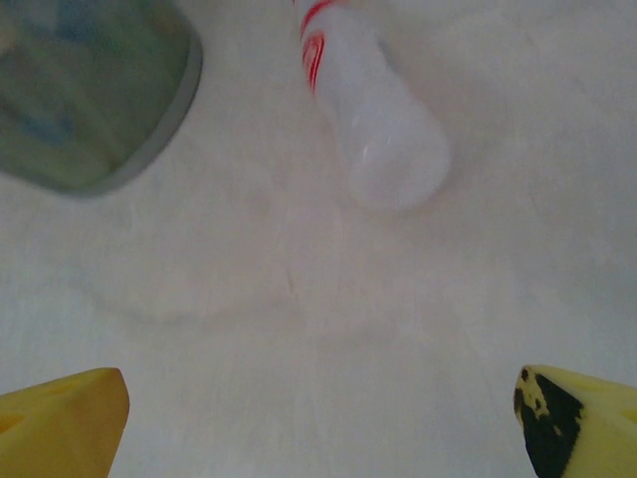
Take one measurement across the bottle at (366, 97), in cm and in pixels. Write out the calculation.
True size ≈ 4.8 cm
Edges: (324, 114), (405, 83)
Apparent size = √((405 − 324)² + (114 − 83)²) = 87 px
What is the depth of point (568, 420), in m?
0.074
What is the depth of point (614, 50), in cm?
20.9
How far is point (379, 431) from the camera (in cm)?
19.6
